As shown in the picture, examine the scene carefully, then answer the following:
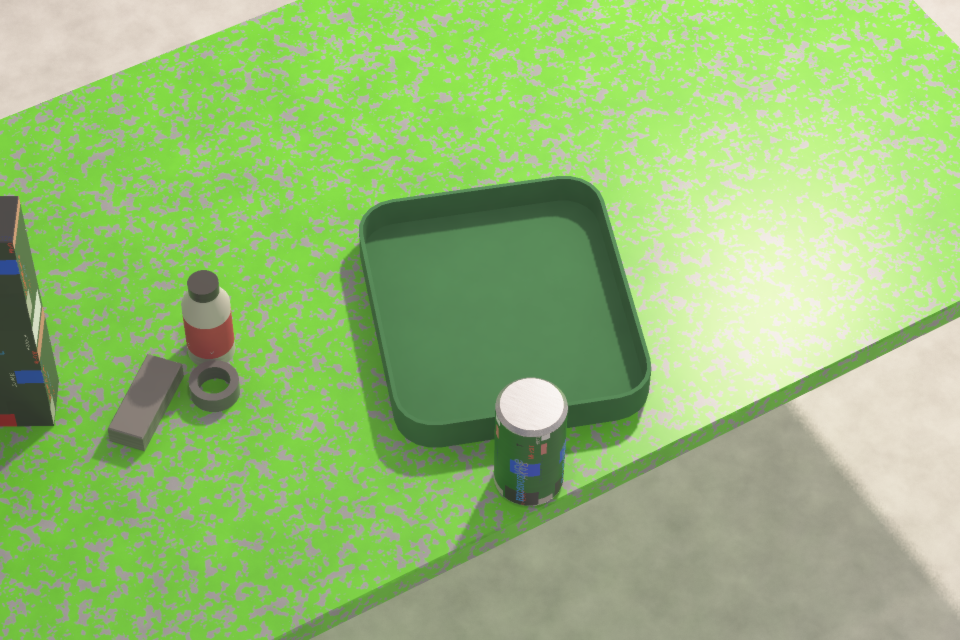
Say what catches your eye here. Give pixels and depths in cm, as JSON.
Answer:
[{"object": "tray", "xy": [501, 306], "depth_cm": 242.4}, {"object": "can", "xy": [530, 441], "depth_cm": 219.5}]

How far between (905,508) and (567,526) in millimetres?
427

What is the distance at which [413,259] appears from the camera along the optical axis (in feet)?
8.07

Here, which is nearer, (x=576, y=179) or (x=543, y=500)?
(x=543, y=500)

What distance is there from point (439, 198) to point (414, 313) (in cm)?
13.1

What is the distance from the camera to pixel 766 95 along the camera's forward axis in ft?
8.55

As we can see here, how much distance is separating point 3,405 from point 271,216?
359 mm

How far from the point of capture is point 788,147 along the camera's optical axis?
2.56 meters

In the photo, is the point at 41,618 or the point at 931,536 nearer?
the point at 41,618

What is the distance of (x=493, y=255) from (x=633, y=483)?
0.69 meters

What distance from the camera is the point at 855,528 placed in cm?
303.4

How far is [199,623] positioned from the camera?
2.20m

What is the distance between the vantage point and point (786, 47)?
2.65 metres

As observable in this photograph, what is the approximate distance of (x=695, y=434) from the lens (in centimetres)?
233.9

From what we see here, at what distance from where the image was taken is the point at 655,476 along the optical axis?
3.08 metres

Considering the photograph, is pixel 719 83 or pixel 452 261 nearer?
pixel 452 261

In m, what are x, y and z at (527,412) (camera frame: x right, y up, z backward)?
(0.043, -0.084, -2.200)

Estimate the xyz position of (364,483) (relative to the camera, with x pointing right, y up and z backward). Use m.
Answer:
(-0.109, -0.155, -2.297)
